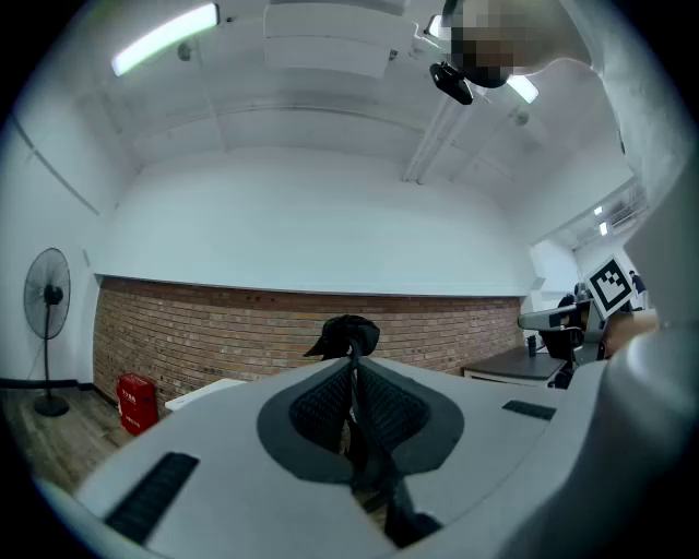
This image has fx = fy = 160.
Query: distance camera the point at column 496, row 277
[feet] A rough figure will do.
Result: Approximately 5 feet.
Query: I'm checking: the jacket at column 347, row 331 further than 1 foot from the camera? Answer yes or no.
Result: Yes
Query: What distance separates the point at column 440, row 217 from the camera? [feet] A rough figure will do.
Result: It's about 5 feet away.
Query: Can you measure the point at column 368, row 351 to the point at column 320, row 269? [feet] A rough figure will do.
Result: Somewhere around 2 feet.
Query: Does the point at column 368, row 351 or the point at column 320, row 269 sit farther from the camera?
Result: My answer is the point at column 320, row 269.
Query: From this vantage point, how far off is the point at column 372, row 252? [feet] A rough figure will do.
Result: I'd estimate 4 feet.
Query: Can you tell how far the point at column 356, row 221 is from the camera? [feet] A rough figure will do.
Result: Depth: 4 feet.
